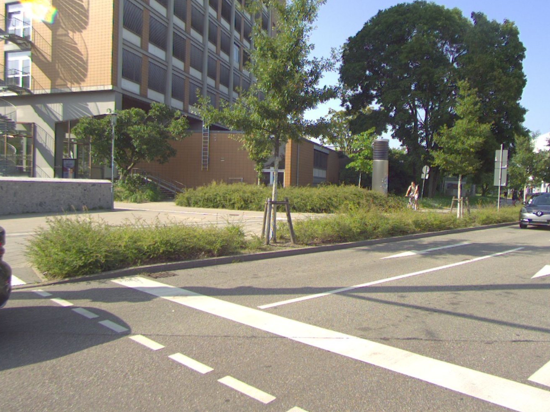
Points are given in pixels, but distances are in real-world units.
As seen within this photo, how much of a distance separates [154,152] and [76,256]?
67.1ft

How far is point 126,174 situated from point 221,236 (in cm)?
2194

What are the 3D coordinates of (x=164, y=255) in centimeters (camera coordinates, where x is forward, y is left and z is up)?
(839, 227, -98)

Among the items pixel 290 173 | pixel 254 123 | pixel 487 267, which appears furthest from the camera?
pixel 290 173

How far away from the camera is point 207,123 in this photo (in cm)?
997

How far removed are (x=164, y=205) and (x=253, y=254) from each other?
15.3 metres

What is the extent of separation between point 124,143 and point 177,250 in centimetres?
2099

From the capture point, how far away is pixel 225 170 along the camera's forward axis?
31.0 metres

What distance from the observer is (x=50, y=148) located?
30.5 meters

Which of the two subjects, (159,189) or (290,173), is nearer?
(159,189)

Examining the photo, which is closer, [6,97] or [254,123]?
[254,123]

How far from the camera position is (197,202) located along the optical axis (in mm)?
23894

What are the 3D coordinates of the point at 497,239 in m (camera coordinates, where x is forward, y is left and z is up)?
(13.31, -6.94, -1.00)

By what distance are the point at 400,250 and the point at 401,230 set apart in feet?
12.7

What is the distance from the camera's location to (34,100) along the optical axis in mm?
30827

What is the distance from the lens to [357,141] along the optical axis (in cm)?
3012

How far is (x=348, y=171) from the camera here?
45.6 meters

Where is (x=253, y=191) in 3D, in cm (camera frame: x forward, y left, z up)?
(2322, 121, 79)

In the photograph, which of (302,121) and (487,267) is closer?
(487,267)

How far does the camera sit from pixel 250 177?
30.7 m

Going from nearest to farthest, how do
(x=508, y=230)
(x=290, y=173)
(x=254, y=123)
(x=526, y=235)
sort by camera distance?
(x=254, y=123), (x=526, y=235), (x=508, y=230), (x=290, y=173)

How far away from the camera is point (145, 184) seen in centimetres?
2743

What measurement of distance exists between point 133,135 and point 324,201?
42.7ft
